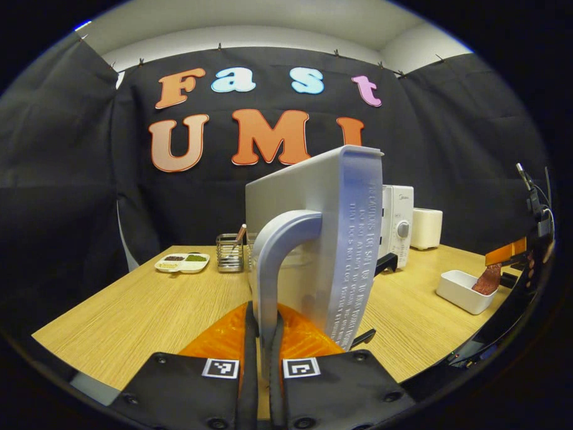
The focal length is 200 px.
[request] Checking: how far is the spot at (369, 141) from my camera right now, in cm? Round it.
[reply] Approximately 92 centimetres.
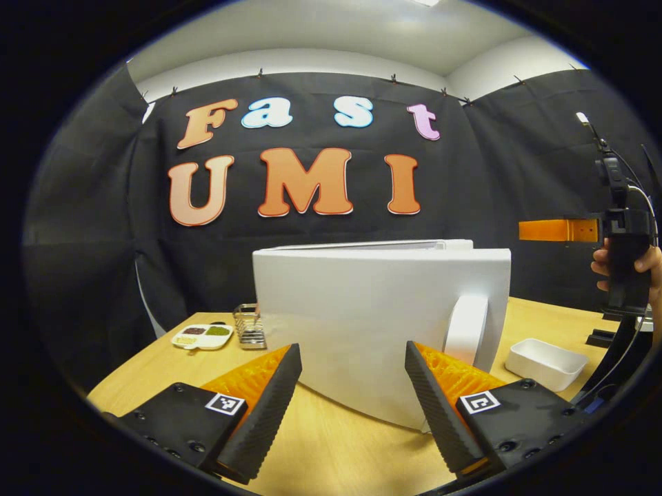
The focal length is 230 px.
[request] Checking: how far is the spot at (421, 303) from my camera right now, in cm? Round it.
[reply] Approximately 16 centimetres.
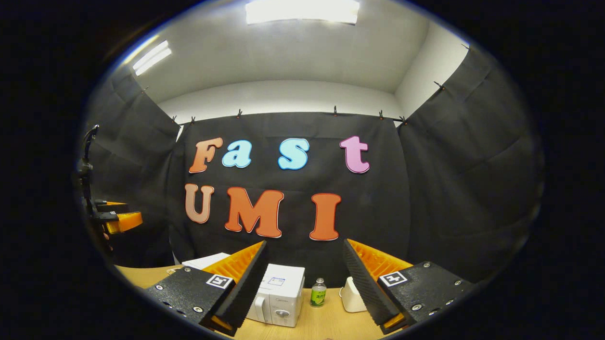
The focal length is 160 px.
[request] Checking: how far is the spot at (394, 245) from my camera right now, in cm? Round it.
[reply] Approximately 67 centimetres.
